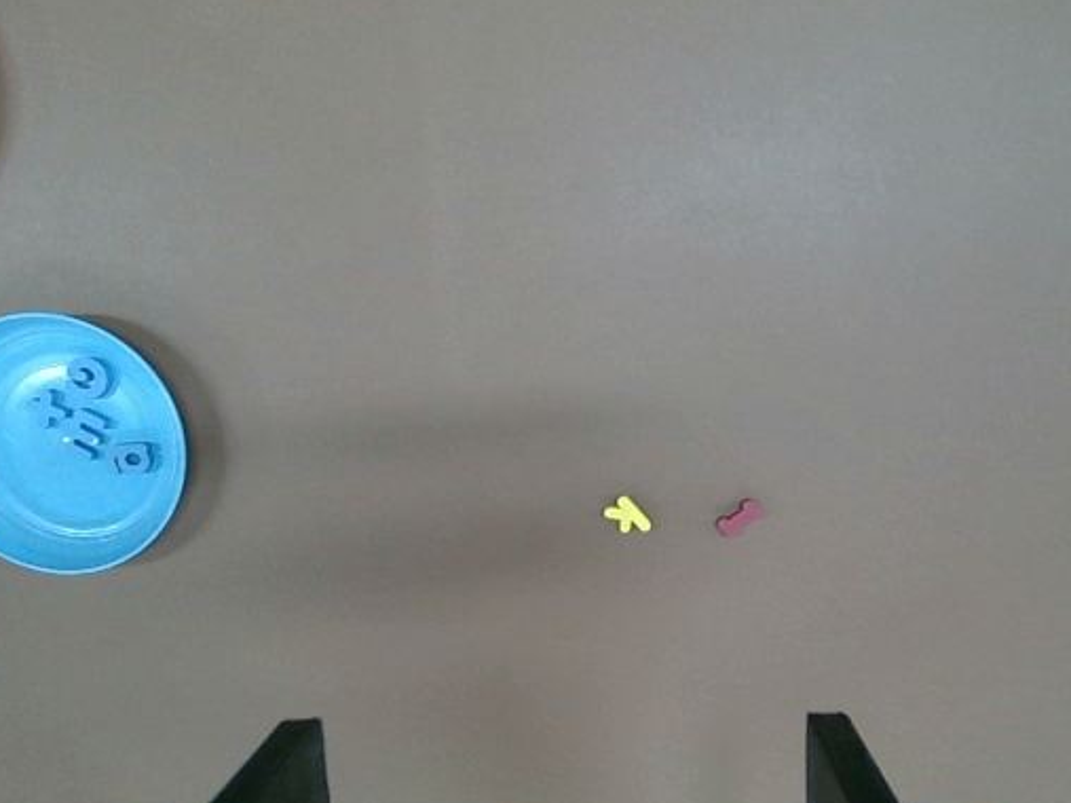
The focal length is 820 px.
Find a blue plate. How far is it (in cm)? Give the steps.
Pixel: (62, 449)
Opposite edges: (62, 315), (62, 573)
Apparent size = 573 − 315 = 258 px
Real size ≈ 19.7 cm
Depth = focal length × real size / apparent size = 820 × 19.7 / 258 = 62.6 cm
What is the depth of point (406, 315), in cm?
60.5
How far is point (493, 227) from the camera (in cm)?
59.3
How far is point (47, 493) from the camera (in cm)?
62.6
